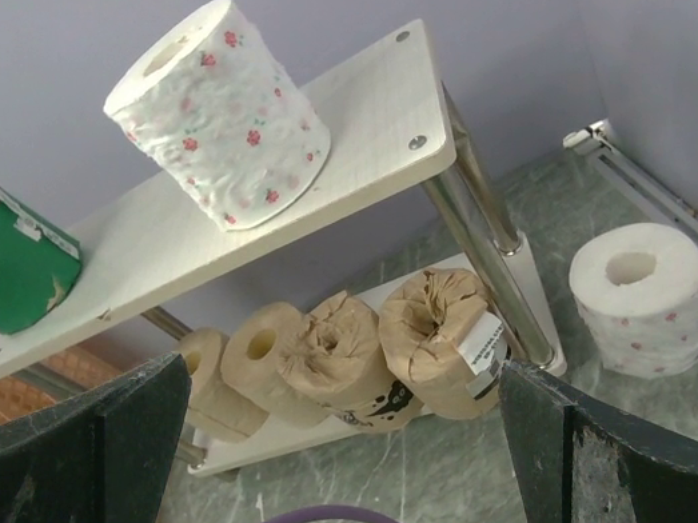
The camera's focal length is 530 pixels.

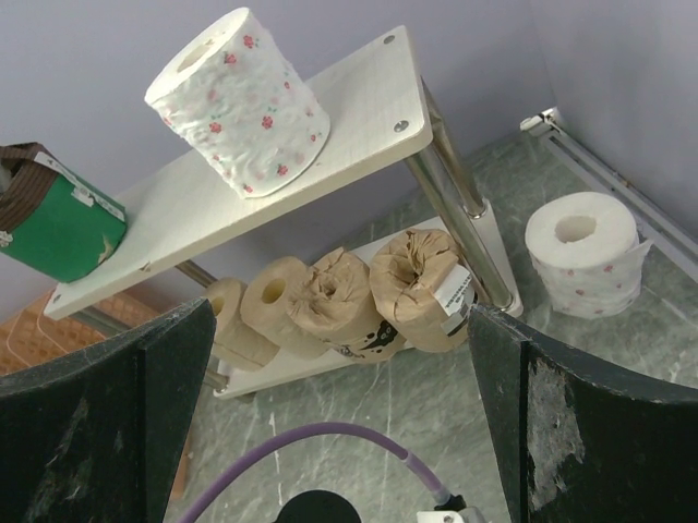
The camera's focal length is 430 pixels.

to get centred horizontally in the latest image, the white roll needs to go right.
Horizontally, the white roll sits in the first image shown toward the left.
